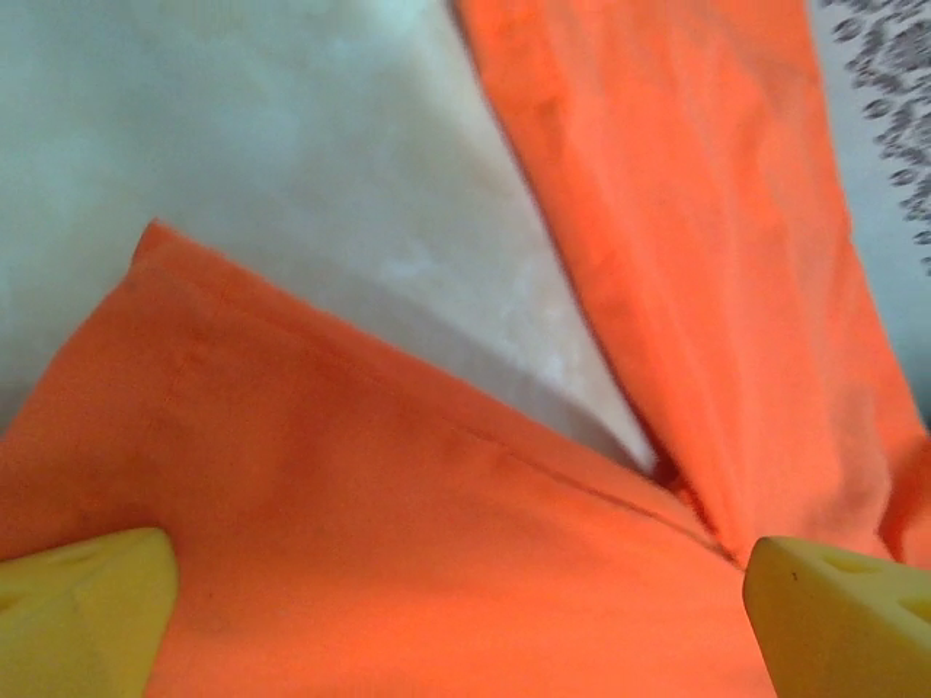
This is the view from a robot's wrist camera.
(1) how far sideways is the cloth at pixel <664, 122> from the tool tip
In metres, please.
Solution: 0.091 m right
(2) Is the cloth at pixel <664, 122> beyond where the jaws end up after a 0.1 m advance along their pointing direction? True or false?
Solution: true
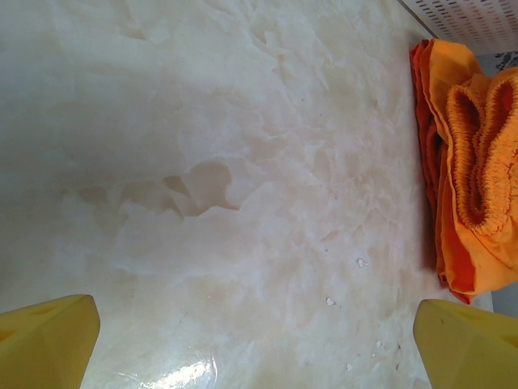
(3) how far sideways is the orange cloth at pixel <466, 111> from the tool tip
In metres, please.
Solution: 0.230 m right
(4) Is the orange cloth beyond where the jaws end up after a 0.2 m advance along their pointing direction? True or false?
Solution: true
